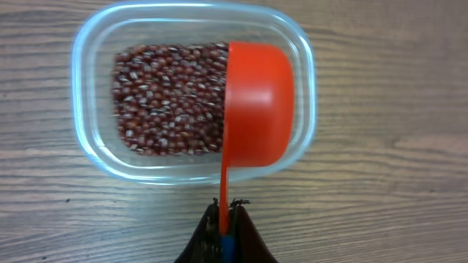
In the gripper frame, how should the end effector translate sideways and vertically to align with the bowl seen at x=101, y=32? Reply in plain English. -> It's 8.0 cm left and 6.6 cm up in the gripper's frame.
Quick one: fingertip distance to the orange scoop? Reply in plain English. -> About 4.7 cm.
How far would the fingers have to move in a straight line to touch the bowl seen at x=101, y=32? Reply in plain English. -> The gap is 13.2 cm.
